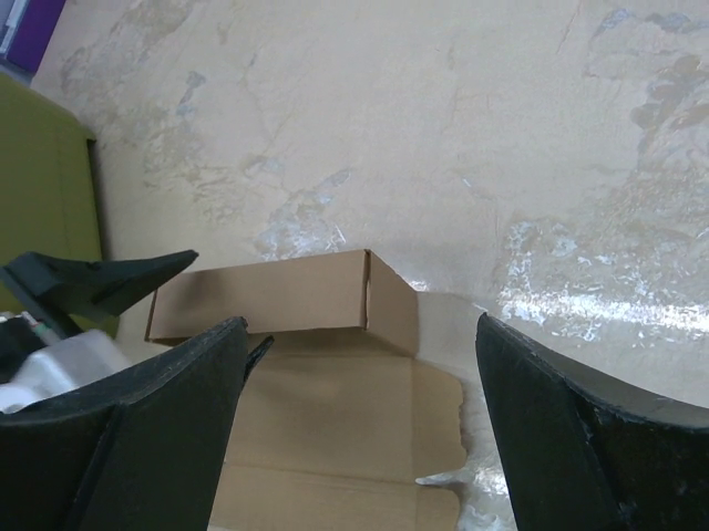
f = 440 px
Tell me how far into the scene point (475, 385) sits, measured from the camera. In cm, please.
approx. 31.1 centimeters
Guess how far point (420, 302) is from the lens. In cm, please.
approx. 33.9 centimeters
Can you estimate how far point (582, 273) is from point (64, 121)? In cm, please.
approx. 57.4 centimeters
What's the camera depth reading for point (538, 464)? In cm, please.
approx. 9.5 centimeters
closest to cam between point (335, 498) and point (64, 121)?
point (335, 498)
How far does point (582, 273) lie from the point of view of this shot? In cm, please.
approx. 29.6 centimeters
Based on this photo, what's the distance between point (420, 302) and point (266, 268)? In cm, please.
approx. 12.2 centimeters
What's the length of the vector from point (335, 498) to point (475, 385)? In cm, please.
approx. 14.2 centimeters
